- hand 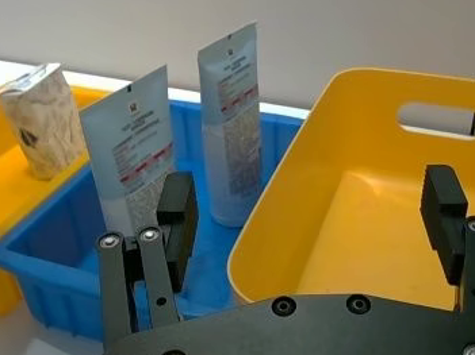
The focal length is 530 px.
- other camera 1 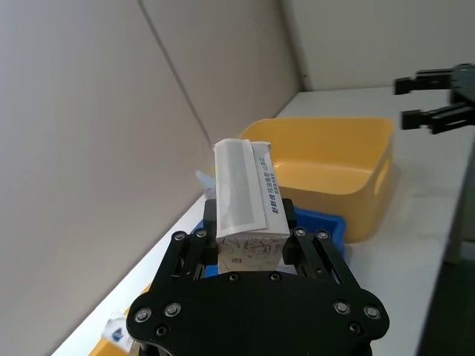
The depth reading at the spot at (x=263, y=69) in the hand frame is 61.1 cm.
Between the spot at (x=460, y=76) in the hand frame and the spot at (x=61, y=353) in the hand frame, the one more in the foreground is the spot at (x=61, y=353) in the hand frame.
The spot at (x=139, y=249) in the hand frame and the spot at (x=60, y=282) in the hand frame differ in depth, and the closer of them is the spot at (x=139, y=249) in the hand frame.
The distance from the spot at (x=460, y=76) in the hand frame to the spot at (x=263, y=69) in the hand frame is 22.0 cm.
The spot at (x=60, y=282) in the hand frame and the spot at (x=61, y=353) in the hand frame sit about 7.2 cm from each other.
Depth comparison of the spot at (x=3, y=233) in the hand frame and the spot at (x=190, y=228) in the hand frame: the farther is the spot at (x=3, y=233) in the hand frame.
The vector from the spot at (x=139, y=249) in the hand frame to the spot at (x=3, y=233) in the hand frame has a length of 26.2 cm.
